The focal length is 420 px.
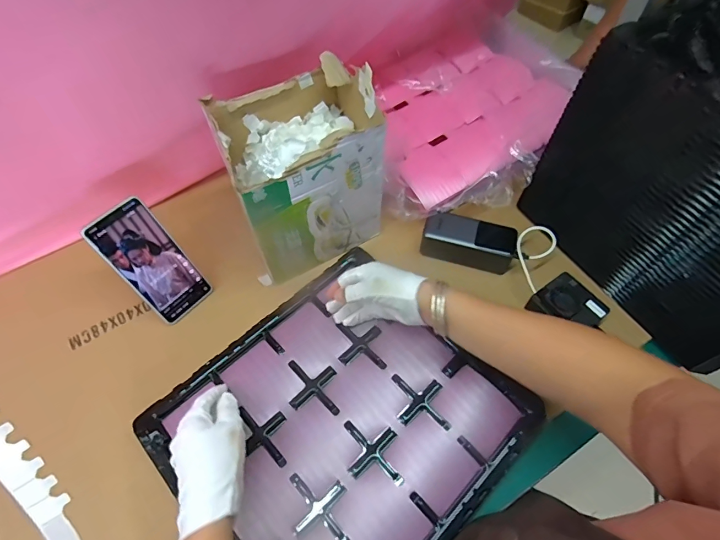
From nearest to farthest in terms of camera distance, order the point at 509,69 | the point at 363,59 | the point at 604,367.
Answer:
the point at 604,367
the point at 363,59
the point at 509,69

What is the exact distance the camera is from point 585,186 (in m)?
0.577

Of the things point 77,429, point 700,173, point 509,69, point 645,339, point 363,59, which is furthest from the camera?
point 509,69

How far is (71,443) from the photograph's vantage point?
48.5 centimetres

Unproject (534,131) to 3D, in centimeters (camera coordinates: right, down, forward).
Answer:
(27.1, -21.4, 65.0)

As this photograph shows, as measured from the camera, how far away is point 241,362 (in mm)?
543

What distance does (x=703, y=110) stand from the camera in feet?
1.319

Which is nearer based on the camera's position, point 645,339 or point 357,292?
point 357,292

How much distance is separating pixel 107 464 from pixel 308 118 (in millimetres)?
493

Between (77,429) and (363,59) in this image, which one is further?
(363,59)

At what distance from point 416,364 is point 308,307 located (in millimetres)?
165

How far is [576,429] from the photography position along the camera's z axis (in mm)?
488

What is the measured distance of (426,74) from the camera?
725 mm

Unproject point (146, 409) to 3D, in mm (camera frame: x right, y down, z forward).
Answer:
(-258, 169, 506)

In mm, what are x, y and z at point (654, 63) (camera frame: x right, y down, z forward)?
(299, -210, 426)

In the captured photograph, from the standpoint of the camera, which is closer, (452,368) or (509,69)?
(452,368)

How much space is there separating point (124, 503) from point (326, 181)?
435 millimetres

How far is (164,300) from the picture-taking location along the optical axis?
0.571m

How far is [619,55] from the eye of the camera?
44.9 cm

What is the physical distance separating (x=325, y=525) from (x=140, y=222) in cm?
42.2

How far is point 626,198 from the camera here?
53.6cm

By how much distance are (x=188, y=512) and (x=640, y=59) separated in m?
0.632

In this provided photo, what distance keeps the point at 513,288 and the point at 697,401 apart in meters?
0.307
